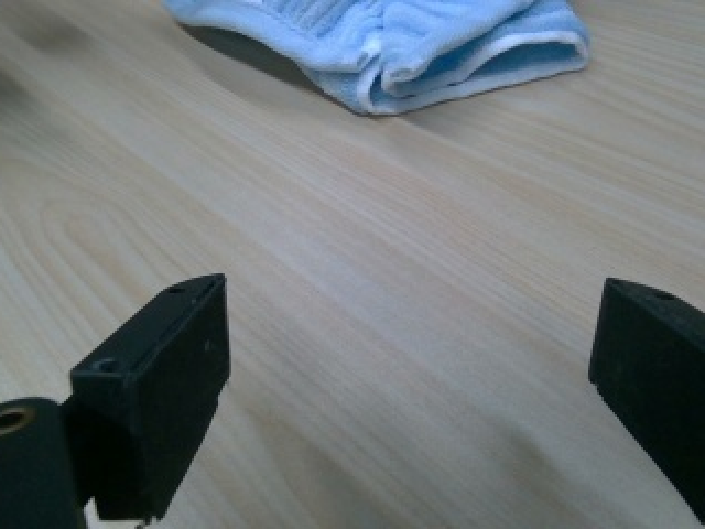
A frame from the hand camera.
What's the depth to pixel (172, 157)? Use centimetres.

18.9cm

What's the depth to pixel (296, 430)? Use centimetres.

12.3cm

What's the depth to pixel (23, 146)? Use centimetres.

19.9cm

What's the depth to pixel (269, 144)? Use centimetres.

19.1cm

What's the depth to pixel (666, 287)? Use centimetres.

14.1cm

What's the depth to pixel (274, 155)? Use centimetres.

18.6cm

